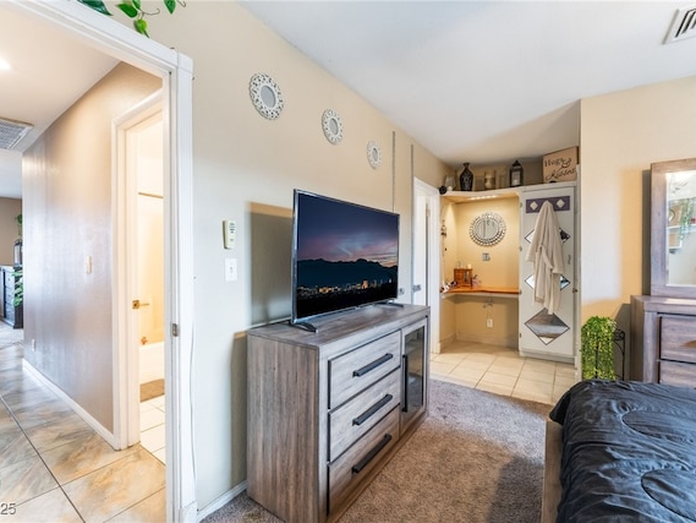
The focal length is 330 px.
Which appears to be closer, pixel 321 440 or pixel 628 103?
pixel 321 440

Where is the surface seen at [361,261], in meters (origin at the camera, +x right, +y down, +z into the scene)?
(0.08, 0.00, 2.16)

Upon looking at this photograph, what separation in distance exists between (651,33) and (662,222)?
1241 millimetres

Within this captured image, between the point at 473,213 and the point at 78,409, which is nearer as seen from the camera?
the point at 78,409

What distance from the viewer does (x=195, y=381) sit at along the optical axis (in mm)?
1489

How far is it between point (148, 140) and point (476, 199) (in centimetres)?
408

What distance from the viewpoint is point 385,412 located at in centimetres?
191

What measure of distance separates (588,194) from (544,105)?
83 cm

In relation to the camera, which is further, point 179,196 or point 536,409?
point 536,409

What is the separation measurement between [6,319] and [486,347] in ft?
26.8

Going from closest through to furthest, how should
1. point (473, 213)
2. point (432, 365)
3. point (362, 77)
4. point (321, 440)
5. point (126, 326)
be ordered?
point (321, 440)
point (126, 326)
point (362, 77)
point (432, 365)
point (473, 213)

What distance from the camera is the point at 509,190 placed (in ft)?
13.6

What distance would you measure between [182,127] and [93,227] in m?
1.27

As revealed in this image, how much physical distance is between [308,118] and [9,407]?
3.28m

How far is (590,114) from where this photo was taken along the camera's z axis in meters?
2.71

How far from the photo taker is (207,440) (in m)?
1.54

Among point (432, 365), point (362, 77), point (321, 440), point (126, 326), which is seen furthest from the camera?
point (432, 365)

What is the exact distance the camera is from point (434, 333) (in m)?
4.27

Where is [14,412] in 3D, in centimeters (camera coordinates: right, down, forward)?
(-261, 118, 246)

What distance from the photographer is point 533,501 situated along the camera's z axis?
167 cm

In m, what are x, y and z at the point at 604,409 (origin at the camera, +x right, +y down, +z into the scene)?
(0.98, 0.57, 1.29)

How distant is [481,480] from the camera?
1826 mm

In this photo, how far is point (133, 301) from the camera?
6.69 feet
